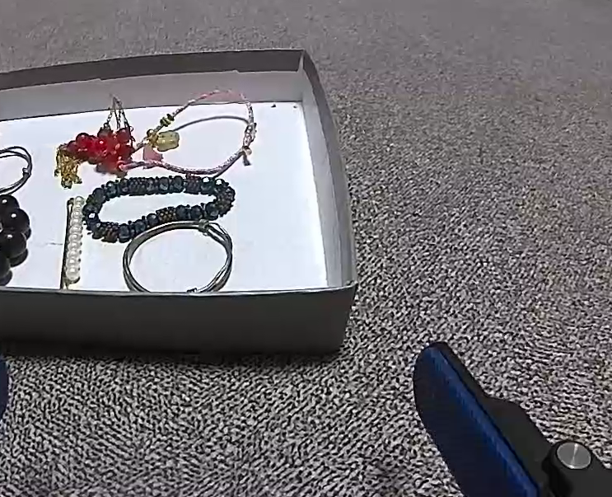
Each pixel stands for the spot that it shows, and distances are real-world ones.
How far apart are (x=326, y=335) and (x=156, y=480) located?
73mm

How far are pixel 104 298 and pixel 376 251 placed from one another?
11.7 cm

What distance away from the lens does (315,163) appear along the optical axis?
0.835 feet

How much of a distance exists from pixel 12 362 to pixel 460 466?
15.4 centimetres

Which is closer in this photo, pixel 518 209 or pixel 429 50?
pixel 518 209

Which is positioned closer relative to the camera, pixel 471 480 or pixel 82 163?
pixel 471 480

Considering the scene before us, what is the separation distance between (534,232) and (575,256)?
25 millimetres

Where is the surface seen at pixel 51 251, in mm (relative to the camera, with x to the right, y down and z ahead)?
(-114, 3, 208)

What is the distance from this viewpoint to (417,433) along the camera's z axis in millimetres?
152

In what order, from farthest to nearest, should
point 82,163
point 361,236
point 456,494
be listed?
point 82,163 → point 361,236 → point 456,494

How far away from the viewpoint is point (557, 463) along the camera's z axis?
0.07 metres

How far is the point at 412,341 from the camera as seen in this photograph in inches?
7.13

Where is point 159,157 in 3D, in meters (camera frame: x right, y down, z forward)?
(-0.078, -0.049, 0.262)

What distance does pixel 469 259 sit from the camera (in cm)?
21.5

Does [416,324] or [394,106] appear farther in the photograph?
[394,106]

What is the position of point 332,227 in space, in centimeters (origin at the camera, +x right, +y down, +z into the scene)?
(1.1, -0.8, 20.6)

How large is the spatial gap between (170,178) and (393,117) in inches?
5.89

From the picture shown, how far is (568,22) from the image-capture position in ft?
1.74

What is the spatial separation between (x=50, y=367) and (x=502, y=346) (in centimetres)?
16.5

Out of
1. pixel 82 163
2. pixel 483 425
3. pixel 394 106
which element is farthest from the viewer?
pixel 394 106

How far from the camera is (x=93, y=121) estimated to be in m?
0.29

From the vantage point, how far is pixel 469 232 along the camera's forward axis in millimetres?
229

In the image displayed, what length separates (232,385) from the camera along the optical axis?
16.5 cm
